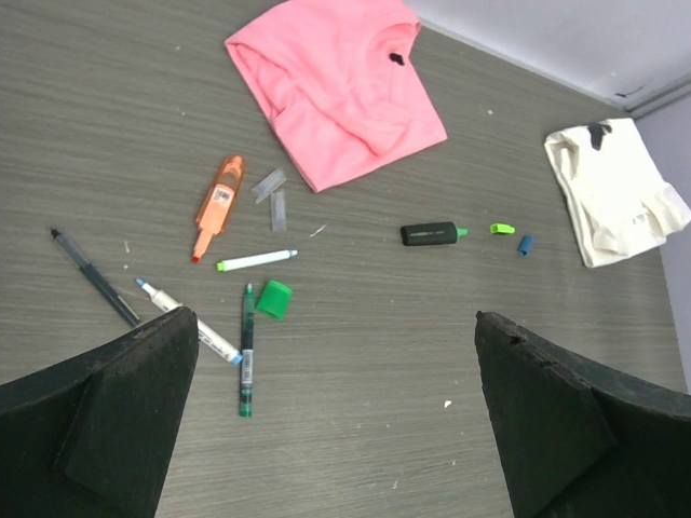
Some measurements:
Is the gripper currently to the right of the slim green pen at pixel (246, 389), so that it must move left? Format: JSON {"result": true}
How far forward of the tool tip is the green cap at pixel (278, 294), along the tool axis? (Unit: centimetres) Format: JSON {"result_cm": 17.8}
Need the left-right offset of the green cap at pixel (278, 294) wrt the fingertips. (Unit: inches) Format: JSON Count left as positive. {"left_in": 2.3}
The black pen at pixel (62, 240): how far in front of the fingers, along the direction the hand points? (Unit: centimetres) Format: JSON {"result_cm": 17.1}
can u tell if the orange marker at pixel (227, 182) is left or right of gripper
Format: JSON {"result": "left"}
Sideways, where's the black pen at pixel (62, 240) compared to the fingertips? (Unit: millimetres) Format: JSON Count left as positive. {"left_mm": 224}
